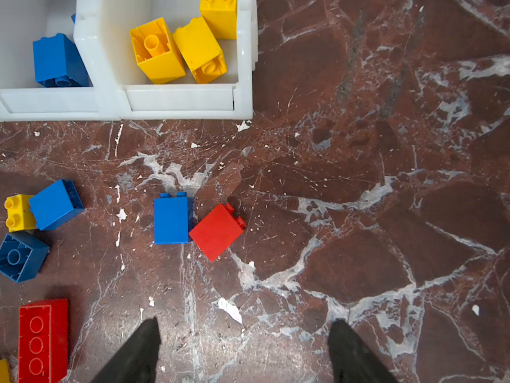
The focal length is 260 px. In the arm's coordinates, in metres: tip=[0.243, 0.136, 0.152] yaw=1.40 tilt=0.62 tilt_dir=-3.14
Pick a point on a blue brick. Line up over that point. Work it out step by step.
Blue brick: pixel (19, 259)
Where the gripper would land: (264, 265)
Offset right in the image ≈ -0.225 m
Offset up in the image ≈ 0.003 m
Image right, in the arm's axes = (cos(yaw), sin(yaw)) = (cos(1.40), sin(1.40)) = (0.170, 0.985)
Image up, in the arm's axes = (-sin(yaw), cos(yaw)) = (-0.985, 0.170)
Move = offset right * image right + offset up * image up = -0.225 * (0.170, 0.985) + 0.003 * (-0.985, 0.170) = (-0.041, -0.221) m
Goal = tip + move = (0.243, 0.136) + (-0.041, -0.221) = (0.202, -0.085) m
Distance to move = sqrt((-0.041)^2 + (-0.221)^2) = 0.225 m
Lined up before the move (within 0.02 m)? 0.225 >= 0.02, so no
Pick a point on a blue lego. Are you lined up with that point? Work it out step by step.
Blue lego: pixel (56, 204)
Where the gripper would land: (264, 265)
Offset right in the image ≈ -0.196 m
Offset up in the image ≈ 0.050 m
Image right, in the arm's axes = (cos(yaw), sin(yaw)) = (cos(1.40), sin(1.40)) = (0.170, 0.985)
Image up, in the arm's axes = (-sin(yaw), cos(yaw)) = (-0.985, 0.170)
Move = offset right * image right + offset up * image up = -0.196 * (0.170, 0.985) + 0.050 * (-0.985, 0.170) = (-0.083, -0.185) m
Goal = tip + move = (0.243, 0.136) + (-0.083, -0.185) = (0.160, -0.049) m
Distance to move = sqrt((-0.083)^2 + (-0.185)^2) = 0.203 m
Lined up (within 0.02 m)? 0.203 >= 0.02, so no
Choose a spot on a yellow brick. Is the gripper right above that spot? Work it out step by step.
Yellow brick: pixel (201, 52)
Where the gripper would land: (264, 265)
Offset right in the image ≈ -0.051 m
Offset up in the image ≈ 0.171 m
Image right, in the arm's axes = (cos(yaw), sin(yaw)) = (cos(1.40), sin(1.40)) = (0.170, 0.985)
Image up, in the arm's axes = (-sin(yaw), cos(yaw)) = (-0.985, 0.170)
Move = offset right * image right + offset up * image up = -0.051 * (0.170, 0.985) + 0.171 * (-0.985, 0.170) = (-0.177, -0.021) m
Goal = tip + move = (0.243, 0.136) + (-0.177, -0.021) = (0.066, 0.115) m
Distance to move = sqrt((-0.177)^2 + (-0.021)^2) = 0.178 m
Lined up (within 0.02 m)? 0.178 >= 0.02, so no
